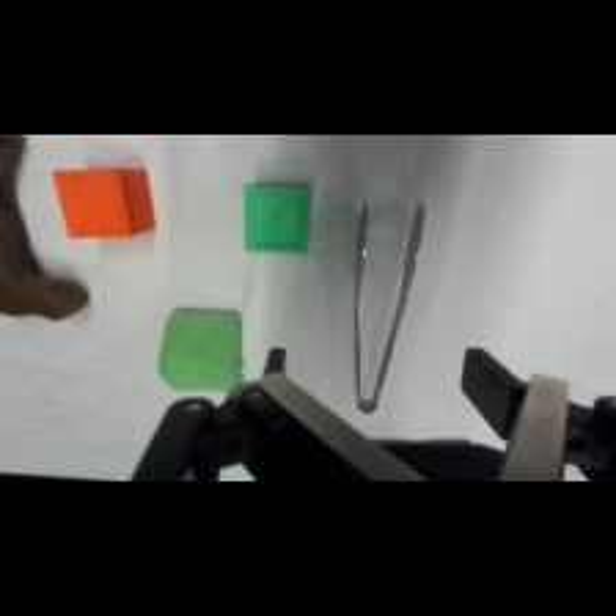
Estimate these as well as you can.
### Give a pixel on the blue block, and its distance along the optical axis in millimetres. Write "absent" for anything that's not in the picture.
absent

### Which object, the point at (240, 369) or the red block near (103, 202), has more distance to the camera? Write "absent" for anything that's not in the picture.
Probably the point at (240, 369).

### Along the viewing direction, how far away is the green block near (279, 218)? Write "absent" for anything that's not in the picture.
282 millimetres or so.

